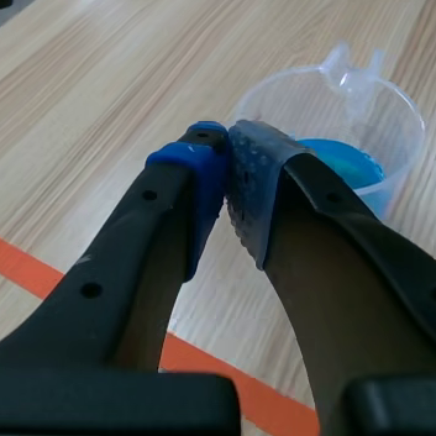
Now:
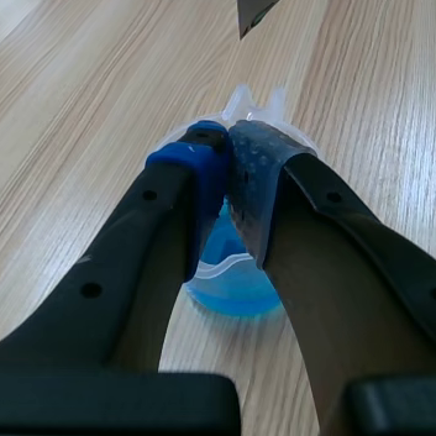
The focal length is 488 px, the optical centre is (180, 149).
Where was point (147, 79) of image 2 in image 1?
[239, 41]
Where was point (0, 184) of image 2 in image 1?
[91, 121]
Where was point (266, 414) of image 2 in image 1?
hidden
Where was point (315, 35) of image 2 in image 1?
[416, 14]
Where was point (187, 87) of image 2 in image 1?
[278, 51]
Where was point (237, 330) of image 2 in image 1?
hidden
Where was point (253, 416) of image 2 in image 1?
hidden
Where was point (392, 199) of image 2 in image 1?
out of view
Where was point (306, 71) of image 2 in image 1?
[403, 48]
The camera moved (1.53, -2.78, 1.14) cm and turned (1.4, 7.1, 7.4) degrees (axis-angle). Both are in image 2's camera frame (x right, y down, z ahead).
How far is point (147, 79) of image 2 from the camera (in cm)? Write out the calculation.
Match in image 1: (239, 41)
Lens distortion: small
With the camera's turn undone = (239, 41) rotated by (-1.4, -7.1, -7.4) degrees = (165, 51)
Shift in y = 51 - 79 = -28 px
Pixels from centre = 51 - 149 = -98 px
Depth = (focal length * move down - pixels from centre * move ahead) / shift = (488 * (-2.78) - (-98) * 1.14) / (-28) = (-1356.64 - (-111.72)) / (-28) = -1244.92 / (-28) = 44.5 cm
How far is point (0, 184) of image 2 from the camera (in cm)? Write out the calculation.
Match in image 1: (91, 121)
Lens distortion: small
With the camera's turn undone = (91, 121) rotated by (-1.4, -7.1, -7.4) degrees = (25, 148)
Shift in y = 148 - 184 = -36 px
Pixels from centre = 148 - 149 = -1 px
Depth = (focal length * move down - pixels from centre * move ahead) / shift = (488 * (-2.78) - (-1) * 1.14) / (-36) = (-1356.64 - (-1.14)) / (-36) = -1355.5 / (-36) = 37.7 cm
